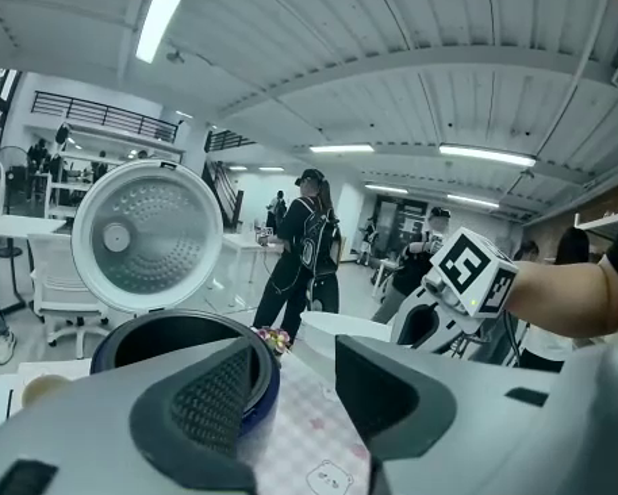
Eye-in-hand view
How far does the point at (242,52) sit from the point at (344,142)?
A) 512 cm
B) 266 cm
B) 266 cm
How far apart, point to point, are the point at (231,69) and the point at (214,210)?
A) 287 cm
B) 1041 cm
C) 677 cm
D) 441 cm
A) 287 cm
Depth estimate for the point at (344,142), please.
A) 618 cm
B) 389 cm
B) 389 cm
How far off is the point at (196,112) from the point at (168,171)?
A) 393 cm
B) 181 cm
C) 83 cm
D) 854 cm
A) 393 cm
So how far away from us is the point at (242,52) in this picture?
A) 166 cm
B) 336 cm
A) 166 cm
